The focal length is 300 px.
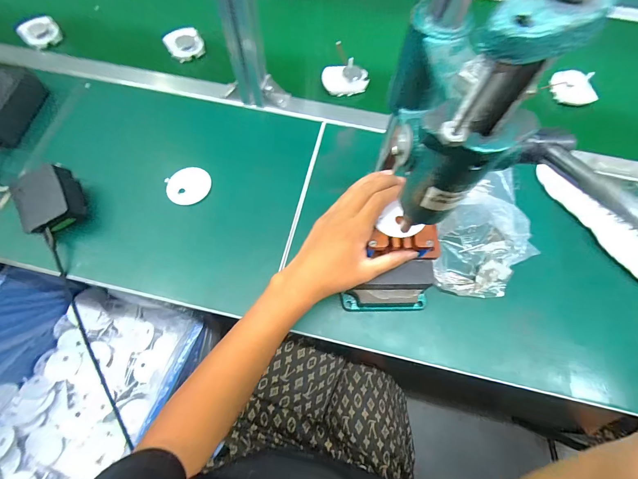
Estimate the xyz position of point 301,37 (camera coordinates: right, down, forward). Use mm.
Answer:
(-50, -578, 868)

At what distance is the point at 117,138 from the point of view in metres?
0.542

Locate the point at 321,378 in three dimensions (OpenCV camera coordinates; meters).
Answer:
(0.004, 0.221, 0.481)

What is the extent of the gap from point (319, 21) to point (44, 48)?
0.643 m

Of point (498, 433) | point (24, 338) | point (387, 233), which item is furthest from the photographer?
point (498, 433)

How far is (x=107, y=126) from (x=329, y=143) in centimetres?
39.6

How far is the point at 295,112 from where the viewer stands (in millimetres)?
534

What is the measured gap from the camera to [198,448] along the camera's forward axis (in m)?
0.305

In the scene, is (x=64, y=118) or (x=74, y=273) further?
(x=64, y=118)

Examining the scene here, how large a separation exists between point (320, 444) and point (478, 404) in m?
0.763

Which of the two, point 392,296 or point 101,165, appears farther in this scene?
point 101,165

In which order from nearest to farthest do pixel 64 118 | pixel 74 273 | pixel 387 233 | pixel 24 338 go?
pixel 387 233, pixel 74 273, pixel 64 118, pixel 24 338

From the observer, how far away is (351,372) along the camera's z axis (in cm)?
51.6

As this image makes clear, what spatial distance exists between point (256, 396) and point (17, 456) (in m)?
0.536

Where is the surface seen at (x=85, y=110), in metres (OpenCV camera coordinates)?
(-0.402, -0.221, 0.523)

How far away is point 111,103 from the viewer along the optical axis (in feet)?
1.786

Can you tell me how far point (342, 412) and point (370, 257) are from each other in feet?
0.968

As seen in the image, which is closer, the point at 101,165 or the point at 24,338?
the point at 101,165

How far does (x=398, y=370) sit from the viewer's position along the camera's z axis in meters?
1.022

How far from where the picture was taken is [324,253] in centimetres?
32.6

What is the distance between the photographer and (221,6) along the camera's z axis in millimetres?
378

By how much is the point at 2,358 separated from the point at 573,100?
1.143 meters

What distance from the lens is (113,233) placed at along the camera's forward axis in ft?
1.581
